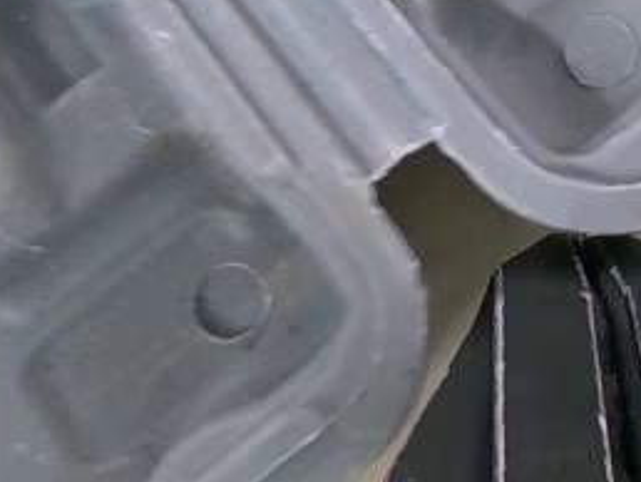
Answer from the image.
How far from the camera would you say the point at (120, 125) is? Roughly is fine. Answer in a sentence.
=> Measured from the camera, the point at (120, 125) is 4 in away.
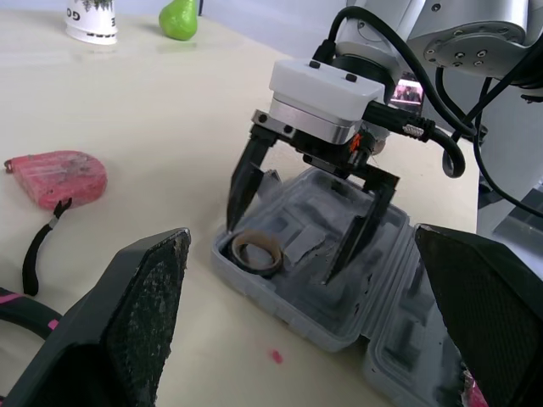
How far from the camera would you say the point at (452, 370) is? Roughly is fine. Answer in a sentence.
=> Measured from the camera, the point at (452, 370) is 9 in away.
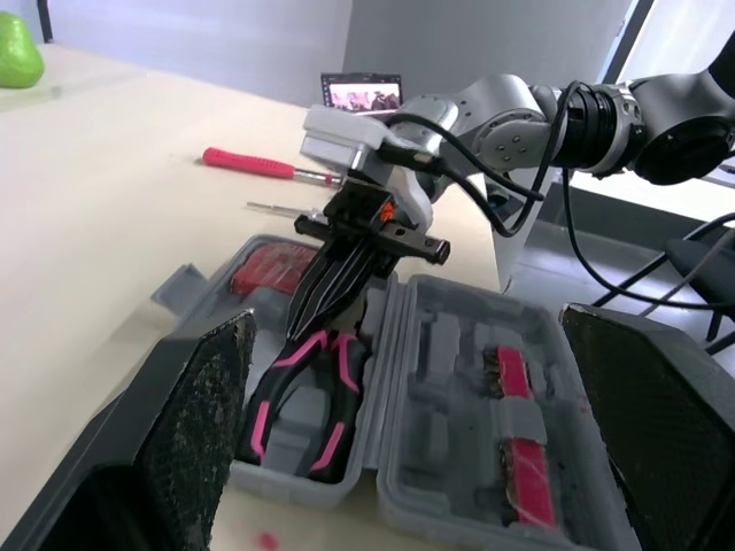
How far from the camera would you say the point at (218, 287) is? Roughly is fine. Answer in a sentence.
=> Measured from the camera, the point at (218, 287) is 12 in away.
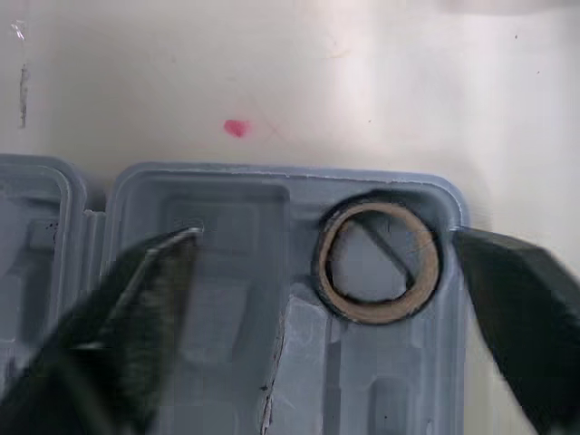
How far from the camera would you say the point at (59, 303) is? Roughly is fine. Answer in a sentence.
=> Measured from the camera, the point at (59, 303) is 5 in away.
